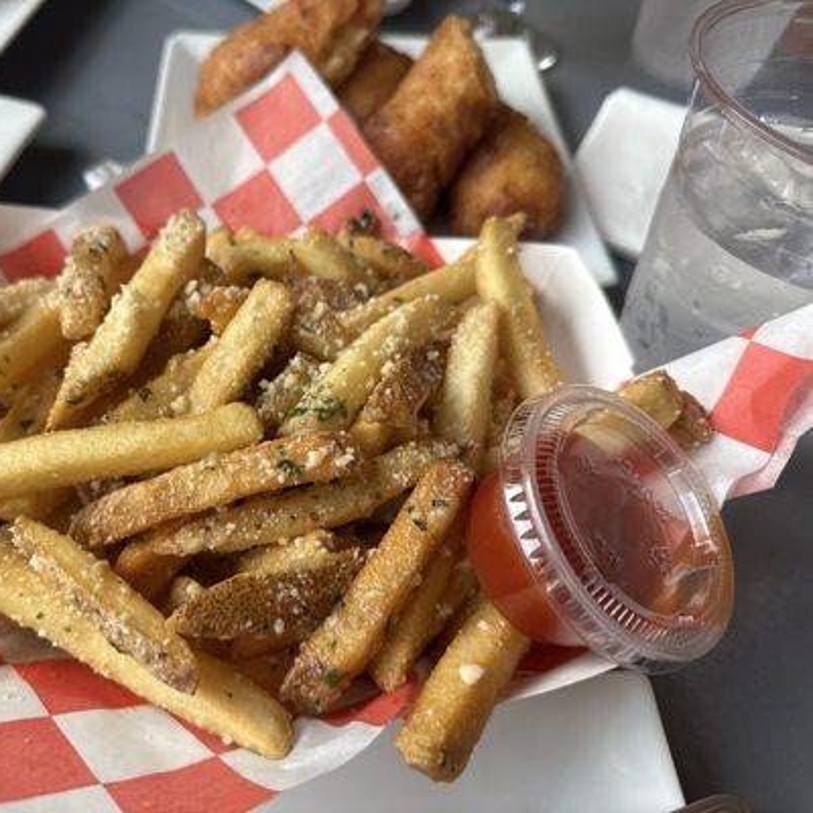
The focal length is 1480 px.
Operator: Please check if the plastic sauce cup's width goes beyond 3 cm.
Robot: Yes
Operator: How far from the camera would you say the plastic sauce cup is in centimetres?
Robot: 34.3 cm
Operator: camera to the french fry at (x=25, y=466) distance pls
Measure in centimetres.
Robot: 34.0 cm
